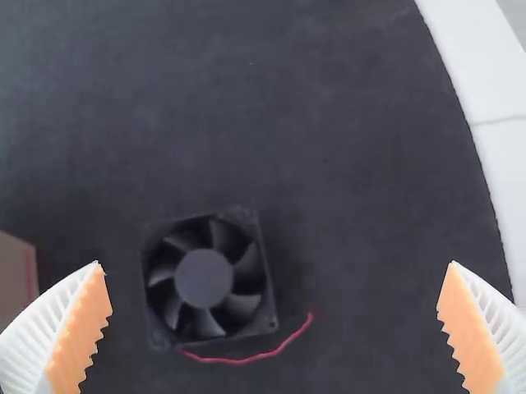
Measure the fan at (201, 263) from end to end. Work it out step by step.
Physical span ≈ 8.9 cm
Edge pixels: (193, 219), (217, 337)
Apparent span = √((217 − 193)² + (337 − 219)²) = 120 px
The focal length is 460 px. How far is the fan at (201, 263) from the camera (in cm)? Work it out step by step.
Depth = focal length × physical span / apparent span = 460 × 8.9 / 120 = 34.1 cm
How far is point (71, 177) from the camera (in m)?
0.38
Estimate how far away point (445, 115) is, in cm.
38.3
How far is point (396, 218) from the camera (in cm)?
35.7
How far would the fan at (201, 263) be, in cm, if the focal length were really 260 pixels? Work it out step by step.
Depth = focal length × physical span / apparent span = 260 × 8.9 / 120 = 19.3 cm
